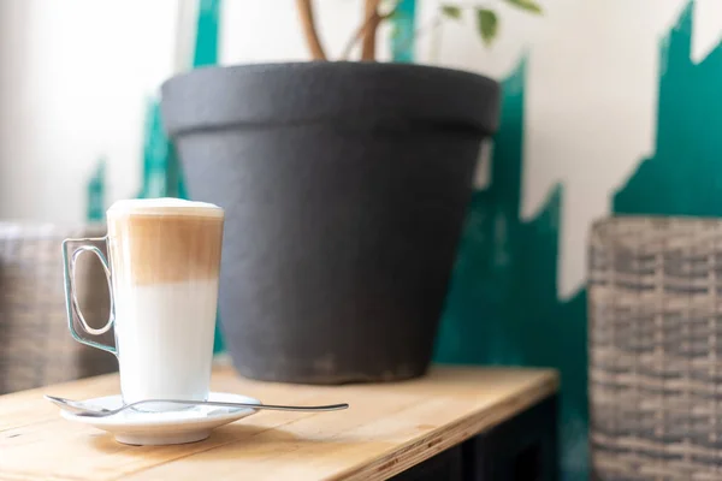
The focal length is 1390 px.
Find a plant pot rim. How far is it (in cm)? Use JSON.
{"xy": [330, 98], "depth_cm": 124.4}
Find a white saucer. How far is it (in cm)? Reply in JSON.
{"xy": [164, 421], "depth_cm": 95.9}
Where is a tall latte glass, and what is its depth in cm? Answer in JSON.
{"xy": [157, 295], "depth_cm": 101.4}
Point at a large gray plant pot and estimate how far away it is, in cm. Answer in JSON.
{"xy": [333, 207], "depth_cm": 126.3}
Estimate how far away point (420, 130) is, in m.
1.269
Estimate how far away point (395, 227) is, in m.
1.280
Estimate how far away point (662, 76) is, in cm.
142.1
